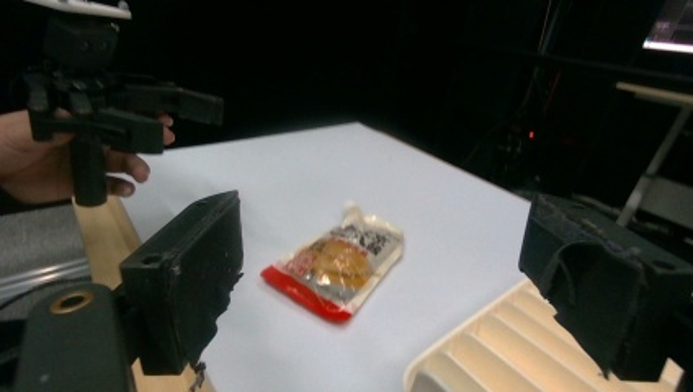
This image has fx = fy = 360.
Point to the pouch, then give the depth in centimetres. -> (339, 267), 34 cm
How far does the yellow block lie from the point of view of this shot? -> I don't see a yellow block.
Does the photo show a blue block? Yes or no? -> No.
